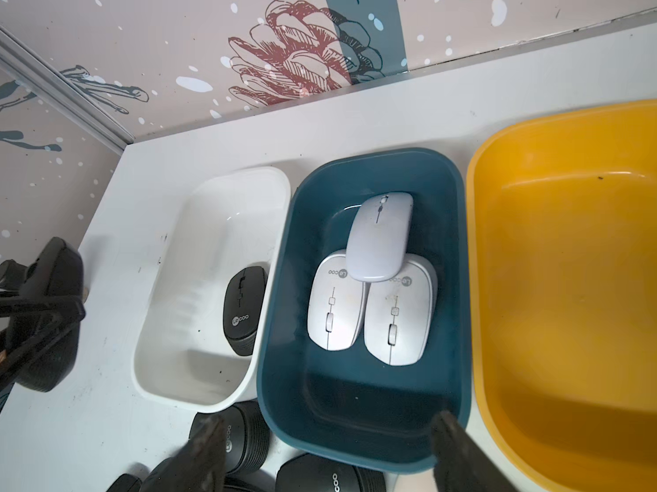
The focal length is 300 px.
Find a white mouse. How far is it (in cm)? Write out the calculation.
Location: (400, 302)
Endpoints: (367, 302), (431, 316)
Span in the image = √((431 - 367)² + (316 - 302)²) = 66 px
Actual span ≈ 5.7 cm
Distance from the camera = focal length · actual span / span in the image = 300 · 5.7 / 66 = 25.9 cm
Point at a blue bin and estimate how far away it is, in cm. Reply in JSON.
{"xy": [351, 408], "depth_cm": 27.2}
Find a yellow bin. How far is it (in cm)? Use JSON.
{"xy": [613, 195], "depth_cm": 25.7}
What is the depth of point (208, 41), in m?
0.46
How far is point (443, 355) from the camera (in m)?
0.26
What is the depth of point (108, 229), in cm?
55.3
